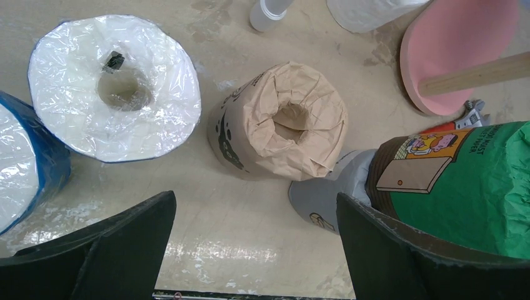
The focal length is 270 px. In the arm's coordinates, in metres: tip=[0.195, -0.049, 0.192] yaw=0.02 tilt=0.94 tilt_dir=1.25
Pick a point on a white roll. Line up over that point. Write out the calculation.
White roll: pixel (120, 110)
Spot straight below the gripper: (194, 175)
Offset right in the picture ~ -0.072 m
Offset up in the picture ~ 0.053 m
Picture right, in the arm's axes = (cos(yaw), sin(yaw)) = (cos(0.02), sin(0.02)) = (1.000, 0.020)
Picture up, in the arm's axes = (-sin(yaw), cos(yaw)) = (-0.020, 1.000)
Move = offset right * picture right + offset up * picture up = -0.072 * (1.000, 0.020) + 0.053 * (-0.020, 1.000) = (-0.073, 0.052) m
Goal = tip + move = (0.195, -0.049) + (-0.073, 0.052) = (0.122, 0.003) m
Distance to move = sqrt((-0.073)**2 + 0.052**2) = 0.090 m
Lined up already (within 0.02 m)? 0.090 >= 0.02, so no
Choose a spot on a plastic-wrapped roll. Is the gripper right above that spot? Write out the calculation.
Plastic-wrapped roll: pixel (35, 155)
Spot straight below the gripper: (194, 175)
Offset right in the picture ~ -0.120 m
Offset up in the picture ~ 0.020 m
Picture right, in the arm's axes = (cos(yaw), sin(yaw)) = (cos(0.02), sin(0.02)) = (1.000, 0.020)
Picture up, in the arm's axes = (-sin(yaw), cos(yaw)) = (-0.020, 1.000)
Move = offset right * picture right + offset up * picture up = -0.120 * (1.000, 0.020) + 0.020 * (-0.020, 1.000) = (-0.120, 0.018) m
Goal = tip + move = (0.195, -0.049) + (-0.120, 0.018) = (0.075, -0.031) m
Distance to move = sqrt((-0.120)**2 + 0.018**2) = 0.121 m
Lined up (within 0.02 m)? 0.121 >= 0.02, so no
